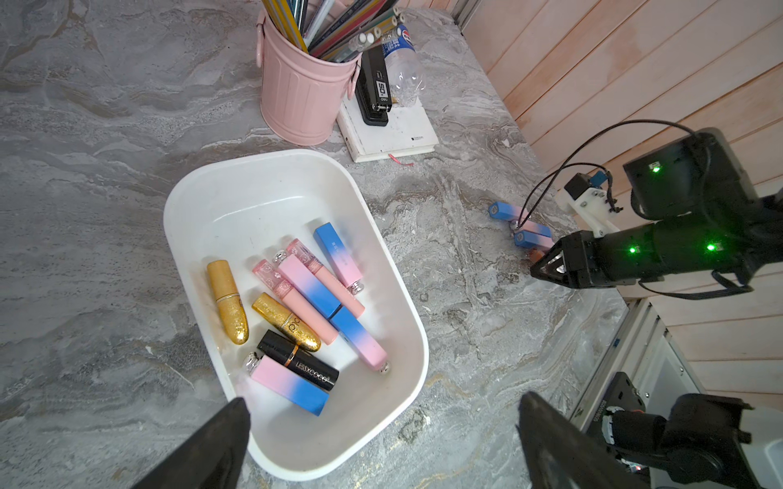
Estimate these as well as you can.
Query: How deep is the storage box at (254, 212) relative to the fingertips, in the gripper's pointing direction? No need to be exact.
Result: 22 cm
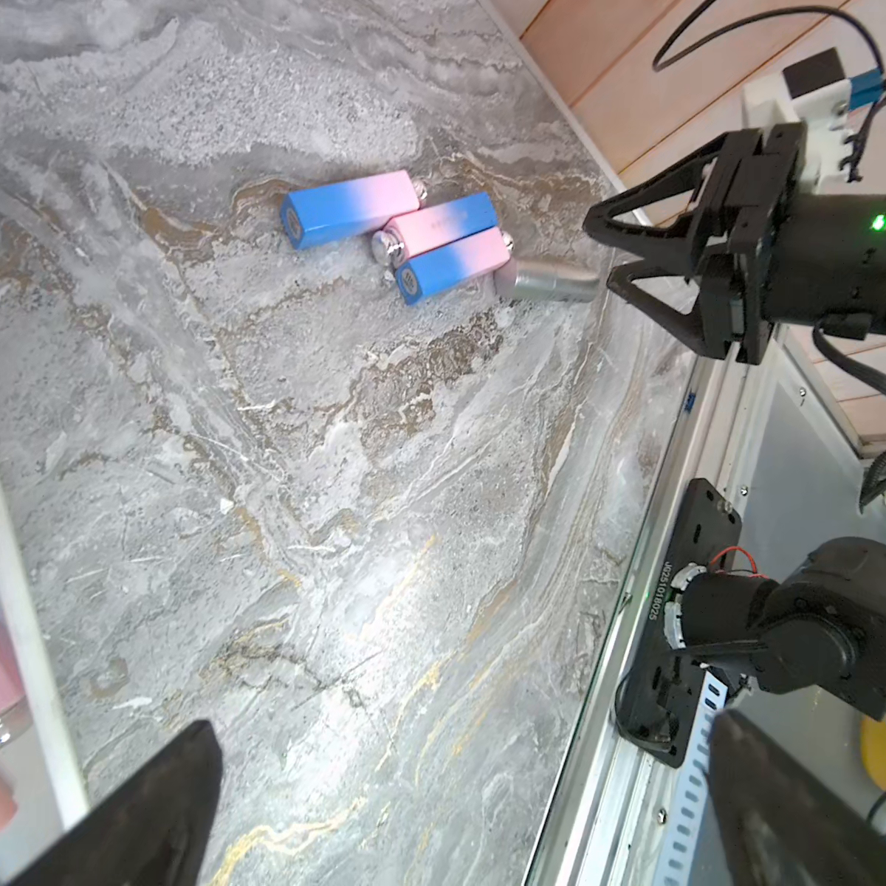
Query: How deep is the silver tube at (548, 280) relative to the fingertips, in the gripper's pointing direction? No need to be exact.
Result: 28 cm
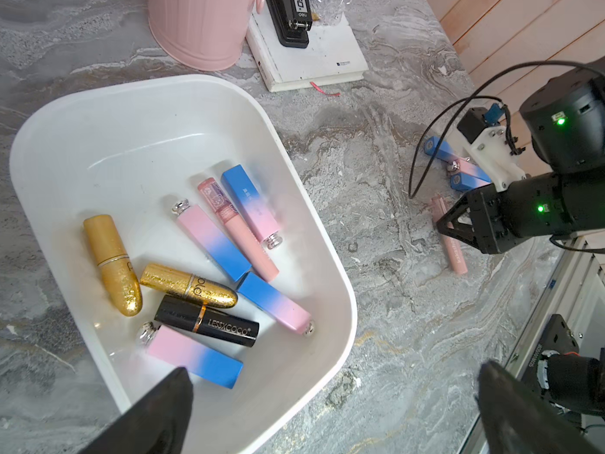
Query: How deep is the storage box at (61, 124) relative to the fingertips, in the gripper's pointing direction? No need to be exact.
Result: 13 cm
